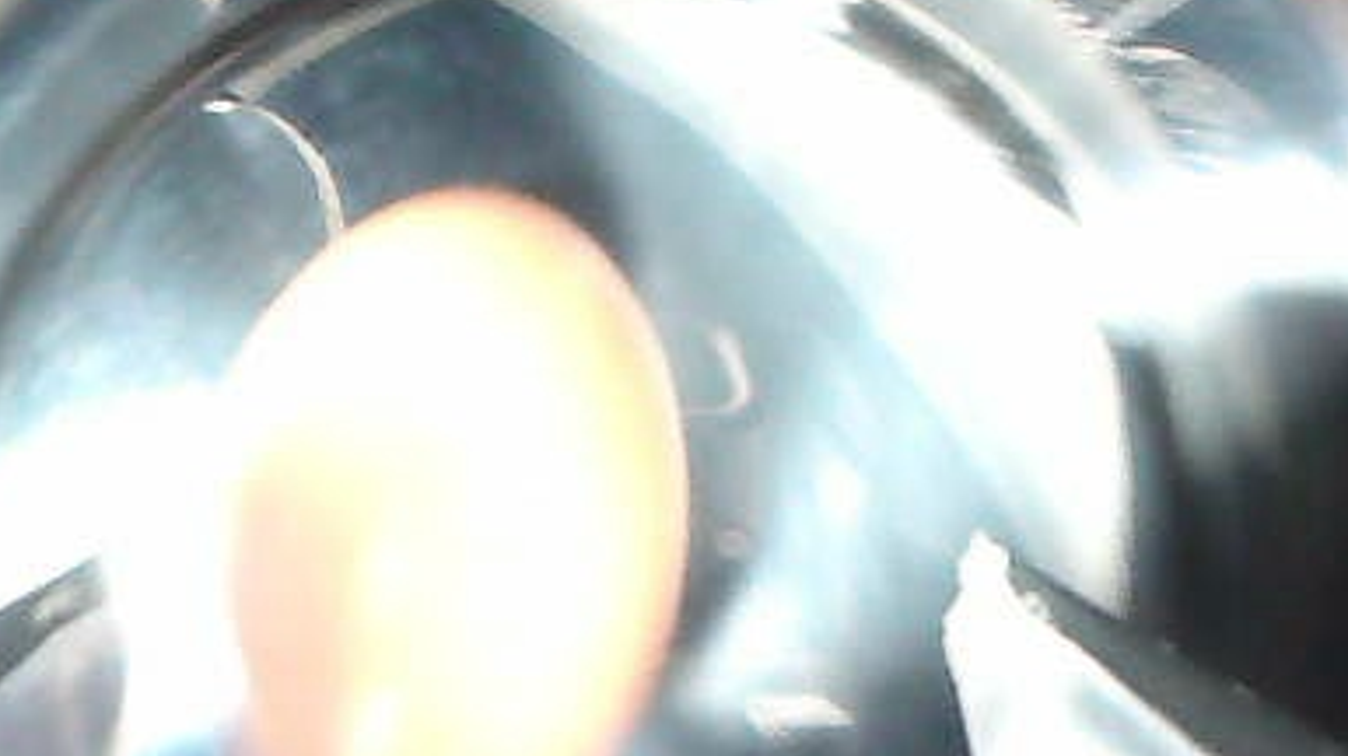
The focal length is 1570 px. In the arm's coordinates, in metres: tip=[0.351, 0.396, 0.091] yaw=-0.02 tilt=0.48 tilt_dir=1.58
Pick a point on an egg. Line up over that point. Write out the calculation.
Egg: at (456, 533)
Spot straight below the gripper: (548, 583)
Gap right in the picture: about -0.006 m
Gap up in the picture: about 0.005 m
Picture right, in the arm's axes = (cos(yaw), sin(yaw)) = (cos(-0.02), sin(-0.02)) = (1.000, -0.020)
Picture up, in the arm's axes = (-sin(yaw), cos(yaw)) = (0.020, 1.000)
Move = gap right * picture right + gap up * picture up = -0.006 * (1.000, -0.020) + 0.005 * (0.020, 1.000) = (-0.006, 0.005) m
Goal = tip + move = (0.351, 0.396) + (-0.006, 0.005) = (0.345, 0.401) m
Distance to move = sqrt((-0.006)^2 + 0.005^2) = 0.008 m
Lined up before moving (within 0.02 m)? 0.008 < 0.02, so yes
